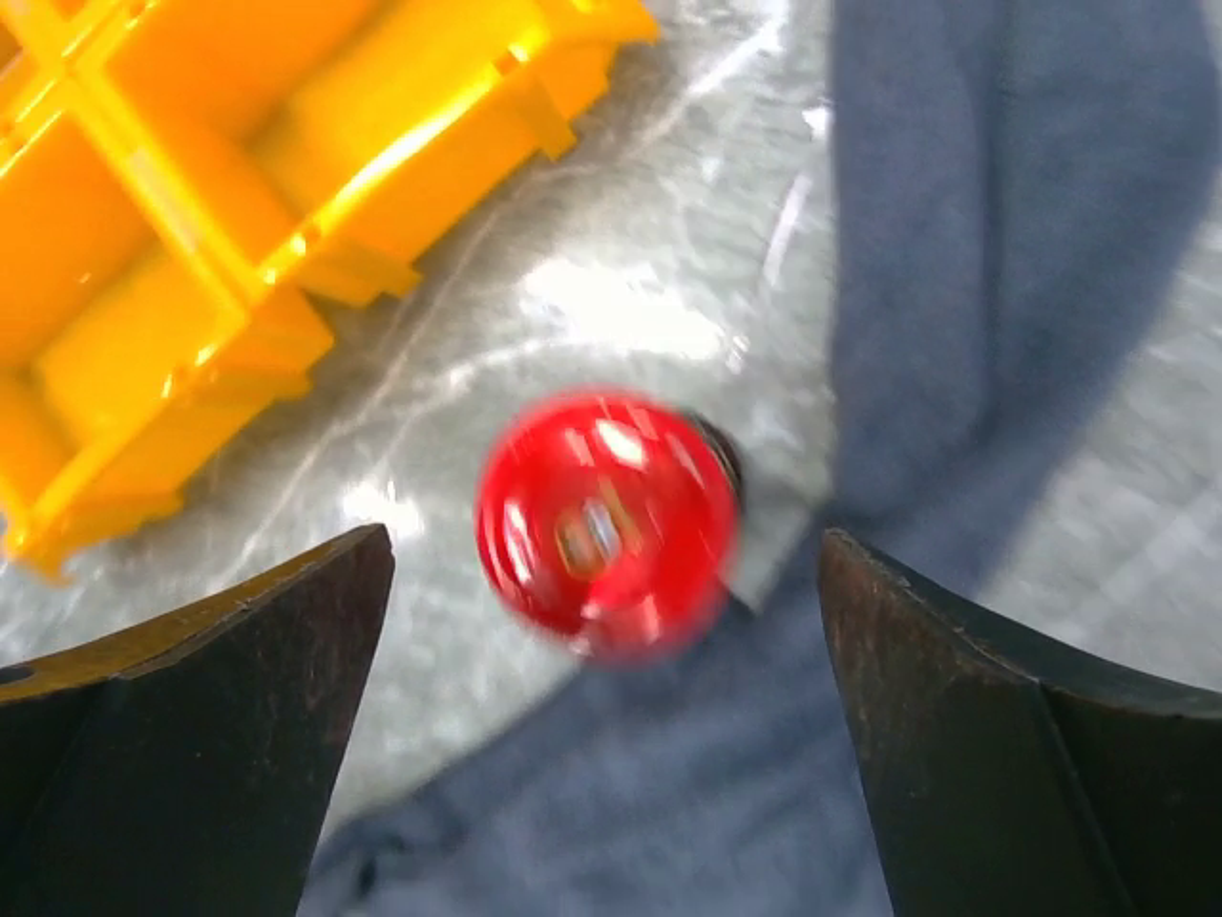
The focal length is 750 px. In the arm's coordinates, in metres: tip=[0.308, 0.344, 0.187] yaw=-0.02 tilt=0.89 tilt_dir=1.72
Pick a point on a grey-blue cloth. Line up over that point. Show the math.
Grey-blue cloth: at (1028, 142)
Spot straight below the gripper: (632, 531)
Gap right in the image ~ 0.123 m
Gap up in the image ~ 0.134 m
Image right, in the arm's axes = (cos(yaw), sin(yaw)) = (cos(-0.02), sin(-0.02)) = (1.000, -0.020)
Image up, in the arm's axes = (-sin(yaw), cos(yaw)) = (0.020, 1.000)
Move = gap right * image right + gap up * image up = 0.123 * (1.000, -0.020) + 0.134 * (0.020, 1.000) = (0.126, 0.132) m
Target = tip + move = (0.308, 0.344) + (0.126, 0.132) = (0.434, 0.476) m
Length of the move = sqrt(0.126**2 + 0.132**2) = 0.182 m
Lined up before moving (within 0.02 m)? 0.182 >= 0.02, so no
